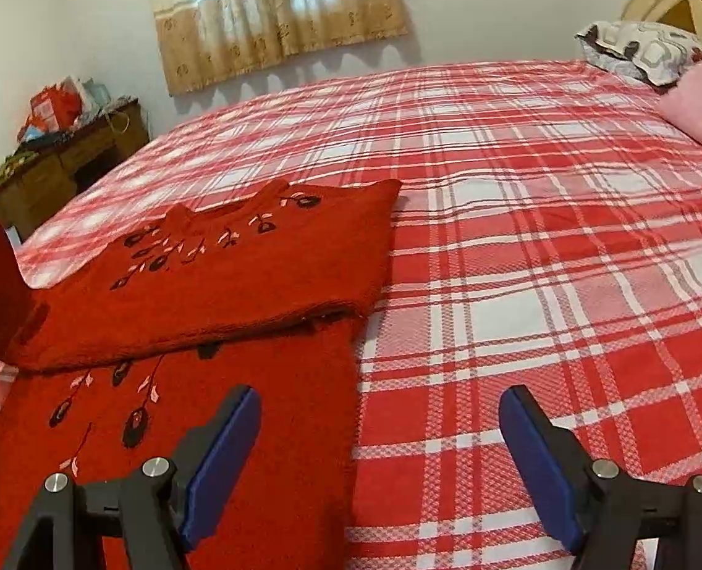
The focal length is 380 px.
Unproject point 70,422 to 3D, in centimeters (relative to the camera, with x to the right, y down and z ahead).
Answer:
(-20.4, 9.6, 21.2)

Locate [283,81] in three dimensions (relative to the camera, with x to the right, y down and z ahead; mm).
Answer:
(-386, -1118, 1905)

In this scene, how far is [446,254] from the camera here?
0.272 metres

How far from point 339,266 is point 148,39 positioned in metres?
2.491

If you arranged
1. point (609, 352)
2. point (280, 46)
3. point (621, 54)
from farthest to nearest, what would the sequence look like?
1. point (280, 46)
2. point (621, 54)
3. point (609, 352)

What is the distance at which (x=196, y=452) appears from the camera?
78 mm

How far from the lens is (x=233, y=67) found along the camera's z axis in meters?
1.836

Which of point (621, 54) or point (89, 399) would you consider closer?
point (89, 399)

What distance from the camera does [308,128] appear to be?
2.169 ft

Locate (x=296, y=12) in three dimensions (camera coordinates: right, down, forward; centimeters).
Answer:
(-30.4, -139.4, 161.9)

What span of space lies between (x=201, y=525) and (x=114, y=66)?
9.313 ft

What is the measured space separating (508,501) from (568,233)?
20.7 centimetres

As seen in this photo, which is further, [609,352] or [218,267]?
[218,267]

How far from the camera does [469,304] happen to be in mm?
226

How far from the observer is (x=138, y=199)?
593mm

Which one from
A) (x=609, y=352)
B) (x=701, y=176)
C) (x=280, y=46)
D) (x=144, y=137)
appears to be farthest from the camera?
(x=144, y=137)

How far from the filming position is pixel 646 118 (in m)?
0.428

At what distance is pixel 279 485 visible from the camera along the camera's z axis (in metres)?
0.156

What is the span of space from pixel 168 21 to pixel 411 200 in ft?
7.484

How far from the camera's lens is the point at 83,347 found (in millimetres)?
261

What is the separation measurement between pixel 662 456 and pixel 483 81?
0.859 meters

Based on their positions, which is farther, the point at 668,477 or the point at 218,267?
the point at 218,267

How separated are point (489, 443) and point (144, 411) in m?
0.196
